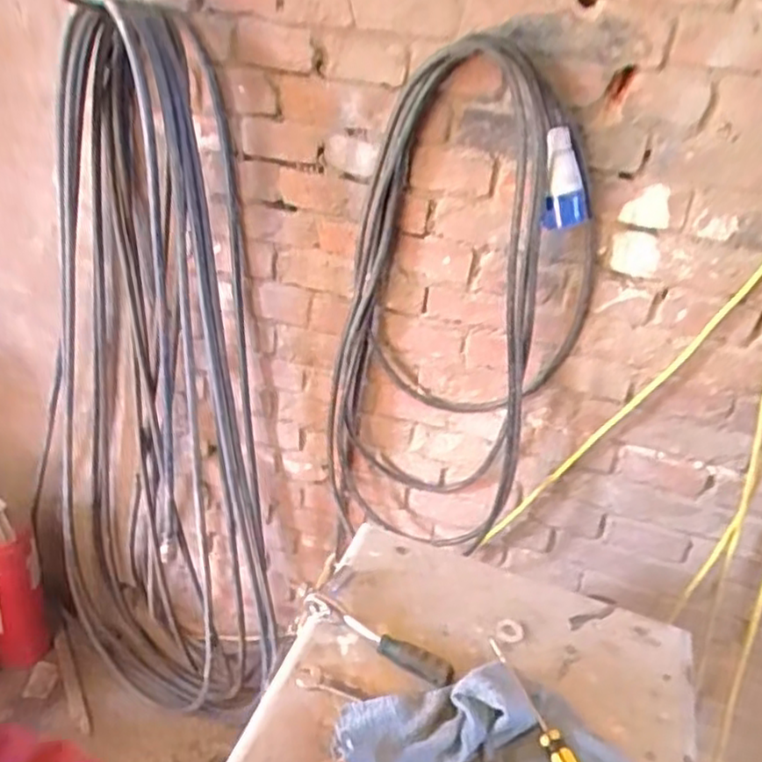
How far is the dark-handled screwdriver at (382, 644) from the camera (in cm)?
62.6
